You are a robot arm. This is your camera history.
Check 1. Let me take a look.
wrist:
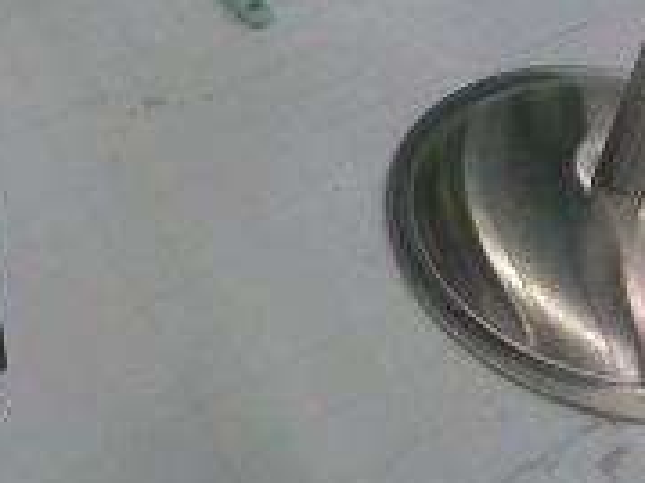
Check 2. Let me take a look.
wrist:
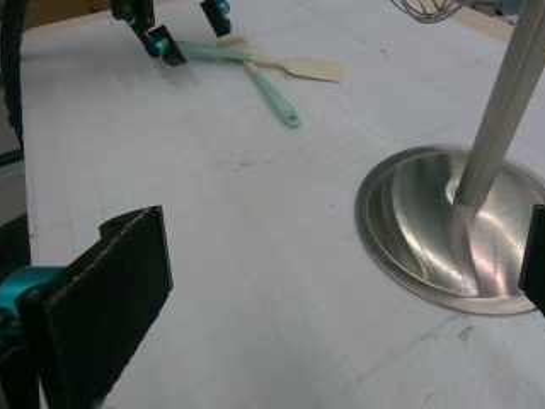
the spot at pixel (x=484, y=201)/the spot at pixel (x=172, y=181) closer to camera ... The spot at pixel (x=484, y=201).
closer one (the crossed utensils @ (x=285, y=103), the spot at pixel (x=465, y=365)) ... The spot at pixel (x=465, y=365).
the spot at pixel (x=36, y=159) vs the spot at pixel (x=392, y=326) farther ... The spot at pixel (x=36, y=159).
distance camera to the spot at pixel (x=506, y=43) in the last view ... 401mm.
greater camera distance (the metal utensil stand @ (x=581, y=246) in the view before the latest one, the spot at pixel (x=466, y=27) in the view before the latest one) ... The spot at pixel (x=466, y=27) in the view before the latest one.
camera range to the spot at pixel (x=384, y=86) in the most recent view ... 364mm.
